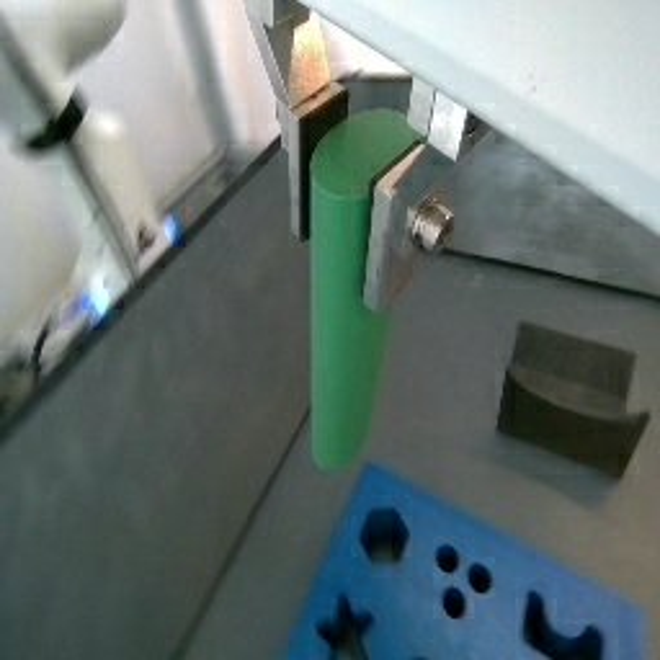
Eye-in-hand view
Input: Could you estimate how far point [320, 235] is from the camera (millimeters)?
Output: 132
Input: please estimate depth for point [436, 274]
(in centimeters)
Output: 62.2
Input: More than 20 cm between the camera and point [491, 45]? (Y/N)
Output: N
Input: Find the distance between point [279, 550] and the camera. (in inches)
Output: 16.5
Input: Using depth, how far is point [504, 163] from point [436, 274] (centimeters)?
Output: 15.8
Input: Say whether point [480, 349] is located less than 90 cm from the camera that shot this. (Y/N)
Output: Y
